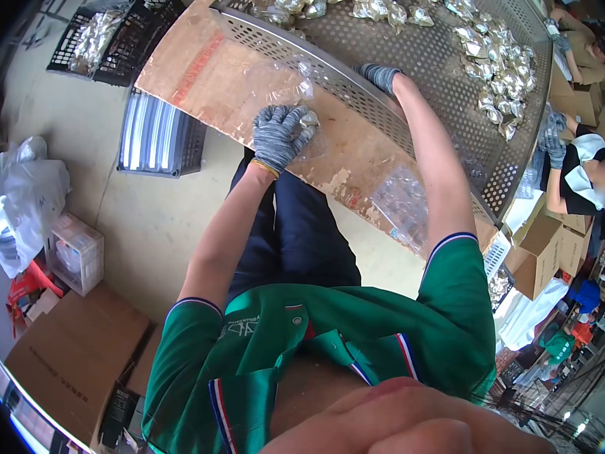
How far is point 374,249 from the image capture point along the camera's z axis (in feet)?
3.785

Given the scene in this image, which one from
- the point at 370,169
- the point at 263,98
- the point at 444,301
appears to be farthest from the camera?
the point at 370,169

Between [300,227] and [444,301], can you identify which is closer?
[444,301]

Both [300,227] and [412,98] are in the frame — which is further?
[300,227]

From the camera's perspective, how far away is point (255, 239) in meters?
0.491

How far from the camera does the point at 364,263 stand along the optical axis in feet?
3.964

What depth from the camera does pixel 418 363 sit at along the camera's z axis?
16.9 cm

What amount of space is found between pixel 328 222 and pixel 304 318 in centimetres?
30.1

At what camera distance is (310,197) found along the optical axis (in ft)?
1.688

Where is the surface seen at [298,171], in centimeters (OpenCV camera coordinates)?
(-0.9, -12.1, 49.9)

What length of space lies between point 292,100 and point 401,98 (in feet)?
0.685

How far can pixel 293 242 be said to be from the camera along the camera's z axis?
0.522 metres

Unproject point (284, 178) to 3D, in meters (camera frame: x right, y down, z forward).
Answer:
(-0.042, -0.111, 0.526)

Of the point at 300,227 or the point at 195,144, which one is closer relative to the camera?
the point at 300,227

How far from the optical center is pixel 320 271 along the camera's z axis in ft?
1.685

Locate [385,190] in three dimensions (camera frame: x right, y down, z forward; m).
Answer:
(0.195, -0.086, 0.522)

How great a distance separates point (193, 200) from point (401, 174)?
874 mm

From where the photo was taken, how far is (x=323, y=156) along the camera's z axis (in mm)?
494

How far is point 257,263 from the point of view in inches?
19.42

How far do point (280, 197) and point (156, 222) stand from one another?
805 mm

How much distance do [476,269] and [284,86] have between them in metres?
0.474

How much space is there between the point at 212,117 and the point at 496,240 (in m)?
1.542

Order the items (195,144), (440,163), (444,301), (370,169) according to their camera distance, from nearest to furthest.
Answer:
(444,301)
(440,163)
(370,169)
(195,144)
